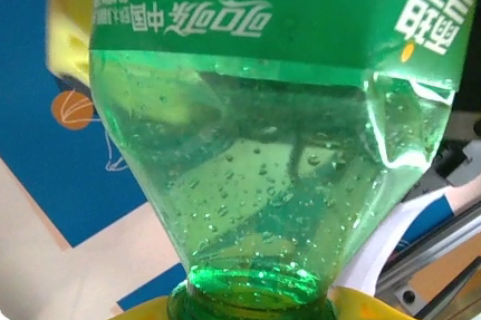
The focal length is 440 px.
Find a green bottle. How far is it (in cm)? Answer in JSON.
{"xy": [278, 170], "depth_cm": 6.4}
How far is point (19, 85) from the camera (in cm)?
65.5
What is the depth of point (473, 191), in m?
0.847
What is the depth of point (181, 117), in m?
0.064
